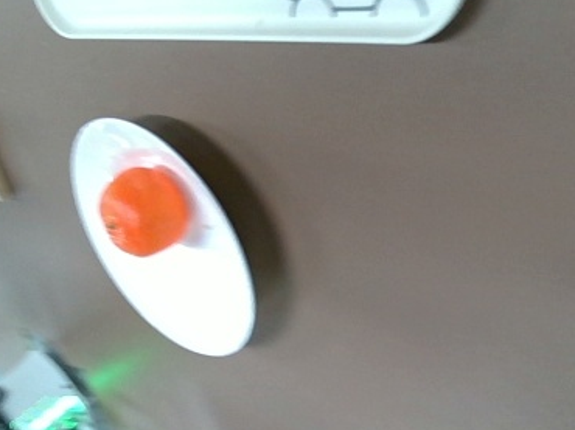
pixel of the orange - (146, 210)
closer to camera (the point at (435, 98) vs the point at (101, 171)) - the point at (435, 98)
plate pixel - (207, 305)
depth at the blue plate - blue plate not visible
